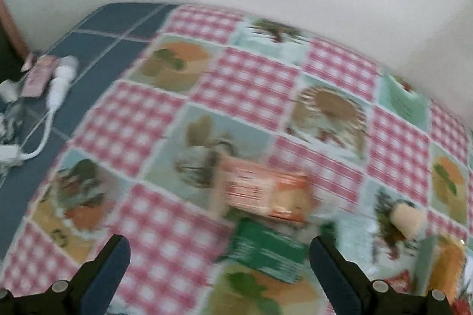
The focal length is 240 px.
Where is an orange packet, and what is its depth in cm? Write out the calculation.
Pixel: (263, 189)
Endpoints: (261, 216), (266, 164)
Size in the image = √((266 − 261)² + (216 − 164)²) = 52 px
Physical size ≈ 4.9 cm
Depth = focal length × physical size ÷ size in the image = 240 × 4.9 ÷ 52 = 22.6 cm
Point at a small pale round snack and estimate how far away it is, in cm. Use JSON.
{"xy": [408, 221], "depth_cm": 19.7}
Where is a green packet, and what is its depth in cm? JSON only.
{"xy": [267, 252], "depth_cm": 20.0}
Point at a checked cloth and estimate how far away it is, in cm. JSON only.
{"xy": [245, 78], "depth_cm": 31.4}
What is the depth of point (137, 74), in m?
0.330
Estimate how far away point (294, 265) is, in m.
0.193
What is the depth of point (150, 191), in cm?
25.4
